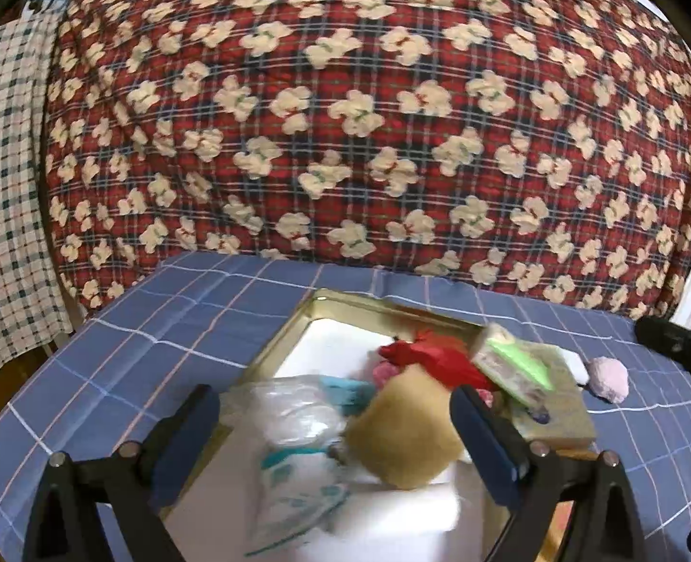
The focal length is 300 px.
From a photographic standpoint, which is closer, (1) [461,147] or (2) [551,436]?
(2) [551,436]

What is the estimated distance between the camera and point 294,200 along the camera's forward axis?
44.7 centimetres

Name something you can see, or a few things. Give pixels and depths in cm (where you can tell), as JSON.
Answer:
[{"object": "pink pompom", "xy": [607, 379]}, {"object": "gold tin box", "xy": [289, 335], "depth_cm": 27.1}, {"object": "yellow sponge", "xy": [402, 438], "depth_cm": 15.0}, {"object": "red cloth", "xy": [430, 359], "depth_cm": 18.9}]

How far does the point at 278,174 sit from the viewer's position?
426 millimetres

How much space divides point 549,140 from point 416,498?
510mm

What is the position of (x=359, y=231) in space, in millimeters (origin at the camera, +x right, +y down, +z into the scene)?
(23, -79, 466)

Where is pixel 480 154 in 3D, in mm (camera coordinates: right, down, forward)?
(203, -194, 379)

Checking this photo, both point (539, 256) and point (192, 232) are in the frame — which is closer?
point (539, 256)

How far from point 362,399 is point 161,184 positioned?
21.59 inches

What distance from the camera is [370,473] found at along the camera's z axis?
0.160 meters

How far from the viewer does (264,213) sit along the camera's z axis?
470 mm

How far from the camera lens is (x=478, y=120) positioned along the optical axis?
35.4 centimetres

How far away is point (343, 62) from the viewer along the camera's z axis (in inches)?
13.20

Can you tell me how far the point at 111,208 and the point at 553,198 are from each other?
890mm

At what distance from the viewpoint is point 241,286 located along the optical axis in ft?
1.362

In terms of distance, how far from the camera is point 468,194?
41.4cm

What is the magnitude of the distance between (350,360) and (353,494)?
0.151 m

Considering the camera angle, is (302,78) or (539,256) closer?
(302,78)
